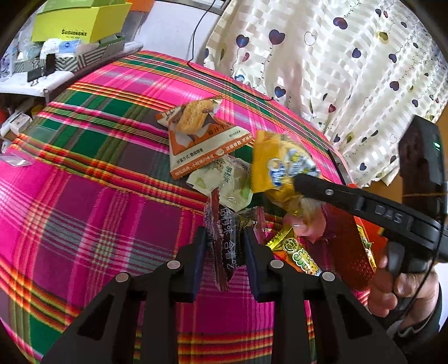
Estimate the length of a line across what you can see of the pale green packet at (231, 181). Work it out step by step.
Physical span ≈ 5.7 cm
Endpoints: (204, 166), (252, 193)
Span in the image = √((252 − 204)² + (193 − 166)²) = 55 px
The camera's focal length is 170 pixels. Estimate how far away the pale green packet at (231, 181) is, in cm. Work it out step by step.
Depth = focal length × physical span ÷ span in the image = 170 × 5.7 ÷ 55 = 17.6 cm
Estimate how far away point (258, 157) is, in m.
0.159
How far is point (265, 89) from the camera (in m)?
0.587
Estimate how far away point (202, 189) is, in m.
0.156
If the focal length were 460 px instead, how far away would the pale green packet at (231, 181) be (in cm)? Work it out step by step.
Depth = focal length × physical span ÷ span in the image = 460 × 5.7 ÷ 55 = 47.7 cm
